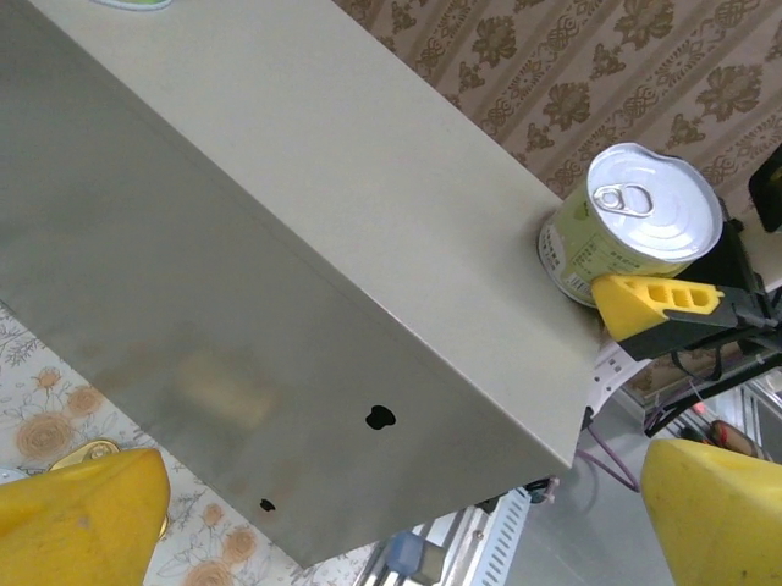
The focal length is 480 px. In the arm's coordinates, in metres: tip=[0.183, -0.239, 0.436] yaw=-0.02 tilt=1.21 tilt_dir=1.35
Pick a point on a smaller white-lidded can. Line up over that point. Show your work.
Smaller white-lidded can: at (644, 214)
Where the gripper would land: (290, 547)
Error right in the picture ≈ 0.143 m
Error up in the picture ≈ 0.153 m
Picture right, in the arm's axes = (cos(yaw), sin(yaw)) = (cos(-0.02), sin(-0.02)) = (1.000, -0.020)
Picture up, in the arm's axes = (-sin(yaw), cos(yaw)) = (0.020, 1.000)
Move = error right × picture right + error up × picture up = 0.143 × (1.000, -0.020) + 0.153 × (0.020, 1.000) = (0.146, 0.150) m
New position = tip + move = (0.183, -0.239) + (0.146, 0.150) = (0.329, -0.089) m
Length of the move = √(0.146² + 0.150²) = 0.209 m
Lined up before the move (within 0.02 m)? 0.209 ≥ 0.02, so no
